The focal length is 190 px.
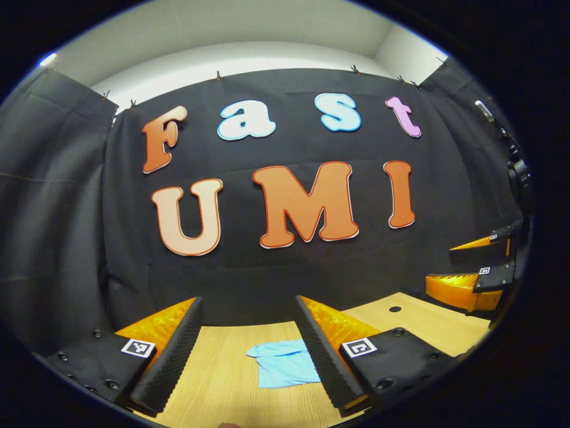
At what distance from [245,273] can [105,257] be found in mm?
670

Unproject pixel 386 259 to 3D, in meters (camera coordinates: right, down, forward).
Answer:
(0.451, 0.213, 0.721)

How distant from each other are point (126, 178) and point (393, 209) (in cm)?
122.7

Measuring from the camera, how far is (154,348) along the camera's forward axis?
4.9 centimetres

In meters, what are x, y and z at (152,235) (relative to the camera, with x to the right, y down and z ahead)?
(-0.551, 0.104, 0.655)

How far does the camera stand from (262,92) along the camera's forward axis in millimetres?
710

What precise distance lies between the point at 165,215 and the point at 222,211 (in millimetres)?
251

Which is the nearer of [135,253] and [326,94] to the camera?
[135,253]

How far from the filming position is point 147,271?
25.33 inches

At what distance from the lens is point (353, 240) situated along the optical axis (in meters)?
0.71

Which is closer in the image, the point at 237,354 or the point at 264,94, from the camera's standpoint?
the point at 237,354

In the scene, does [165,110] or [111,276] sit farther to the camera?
[165,110]

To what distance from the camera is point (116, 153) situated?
64.4 centimetres

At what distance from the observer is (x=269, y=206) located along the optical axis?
2.252 feet

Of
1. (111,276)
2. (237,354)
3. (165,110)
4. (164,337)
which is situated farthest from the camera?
(165,110)

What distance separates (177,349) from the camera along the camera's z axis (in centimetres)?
6.1

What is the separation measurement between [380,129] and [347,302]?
883mm

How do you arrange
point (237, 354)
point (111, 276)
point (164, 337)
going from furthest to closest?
point (111, 276) > point (237, 354) > point (164, 337)

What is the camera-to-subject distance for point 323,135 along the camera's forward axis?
71.1 centimetres

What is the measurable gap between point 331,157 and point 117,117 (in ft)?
4.00

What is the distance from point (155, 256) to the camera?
651mm

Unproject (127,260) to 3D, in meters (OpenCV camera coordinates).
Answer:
(-0.668, 0.229, 0.588)

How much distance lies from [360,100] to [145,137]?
109.2 centimetres
